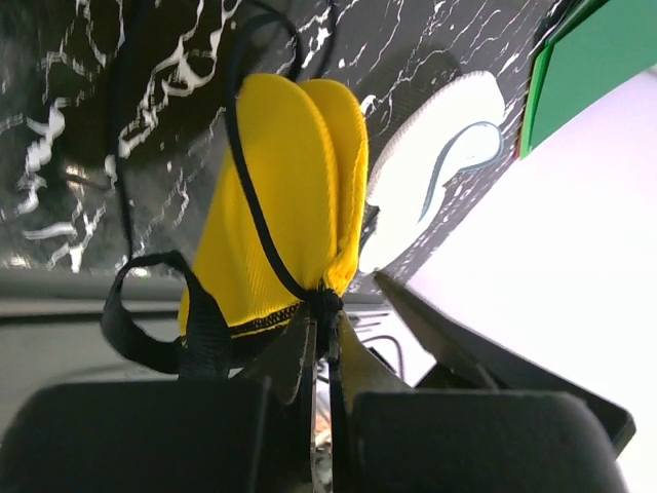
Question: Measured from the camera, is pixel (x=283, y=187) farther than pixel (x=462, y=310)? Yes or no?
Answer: no

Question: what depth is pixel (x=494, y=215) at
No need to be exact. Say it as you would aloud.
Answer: eighty-seven centimetres

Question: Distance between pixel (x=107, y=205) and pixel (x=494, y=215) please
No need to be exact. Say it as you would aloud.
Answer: eighty-one centimetres

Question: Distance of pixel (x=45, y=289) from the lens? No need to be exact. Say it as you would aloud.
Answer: twenty-three centimetres

